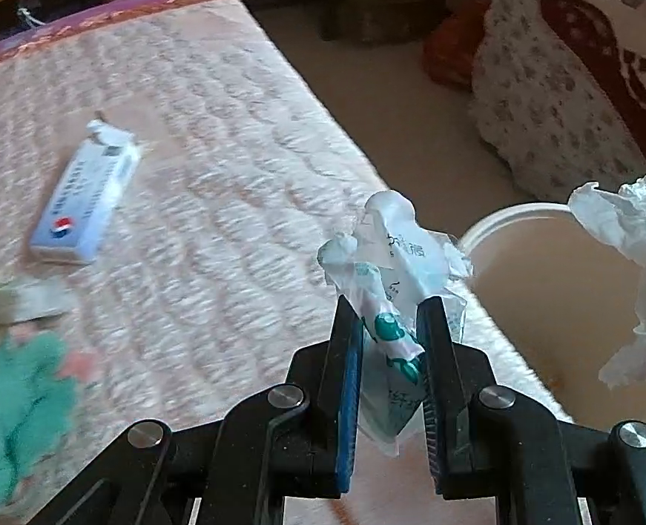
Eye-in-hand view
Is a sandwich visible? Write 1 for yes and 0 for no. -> 0
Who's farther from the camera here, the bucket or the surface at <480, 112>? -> The surface at <480, 112>
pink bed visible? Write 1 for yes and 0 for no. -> 1
